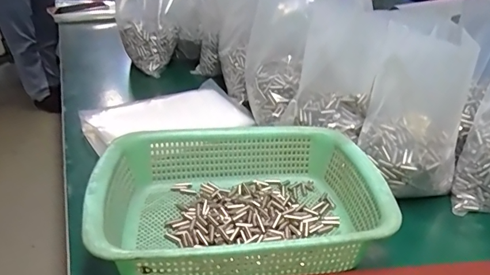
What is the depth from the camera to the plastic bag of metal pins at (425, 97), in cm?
50.8
